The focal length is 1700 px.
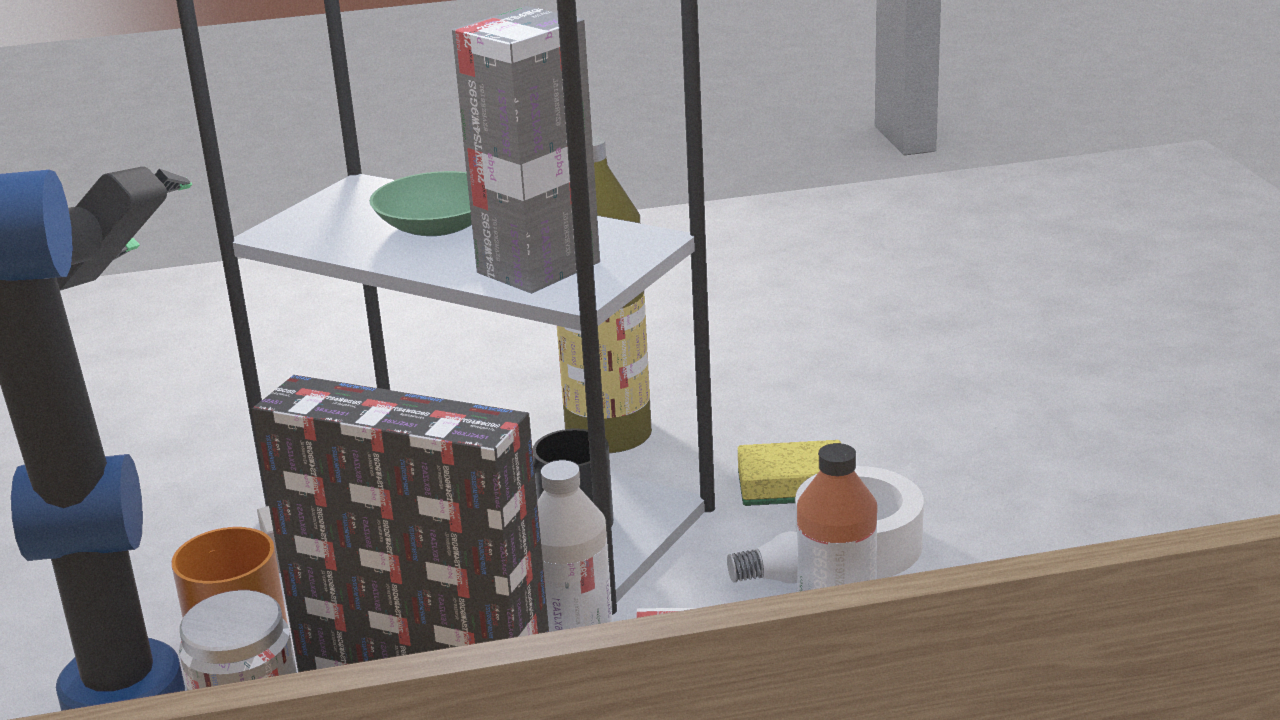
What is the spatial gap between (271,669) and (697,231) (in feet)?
1.673

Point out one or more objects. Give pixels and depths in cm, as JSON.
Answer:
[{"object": "bottle", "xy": [836, 524], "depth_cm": 134.7}, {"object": "bowl", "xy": [425, 203], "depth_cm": 153.4}]

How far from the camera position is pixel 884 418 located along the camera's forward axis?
172.2cm

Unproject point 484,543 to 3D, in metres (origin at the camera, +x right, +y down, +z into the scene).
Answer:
(-0.109, 0.129, 1.198)

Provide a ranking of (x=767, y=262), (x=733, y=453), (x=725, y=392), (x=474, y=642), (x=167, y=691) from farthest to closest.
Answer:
(x=767, y=262)
(x=725, y=392)
(x=733, y=453)
(x=167, y=691)
(x=474, y=642)

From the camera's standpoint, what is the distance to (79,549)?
126.4 centimetres

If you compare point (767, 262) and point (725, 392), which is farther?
point (767, 262)

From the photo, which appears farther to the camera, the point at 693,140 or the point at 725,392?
the point at 725,392

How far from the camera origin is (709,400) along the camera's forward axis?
1.529 meters

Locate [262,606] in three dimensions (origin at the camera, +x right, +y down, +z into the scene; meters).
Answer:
(-0.276, 0.181, 1.247)

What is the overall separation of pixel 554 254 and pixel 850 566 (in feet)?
1.133

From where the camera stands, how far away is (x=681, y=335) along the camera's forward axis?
1912 mm

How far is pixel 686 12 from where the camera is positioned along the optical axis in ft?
4.479

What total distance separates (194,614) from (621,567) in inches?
15.45

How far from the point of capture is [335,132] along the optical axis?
4.615m

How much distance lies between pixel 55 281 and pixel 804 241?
113.8cm

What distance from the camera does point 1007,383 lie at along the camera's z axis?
5.821 ft

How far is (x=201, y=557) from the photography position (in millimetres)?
1392
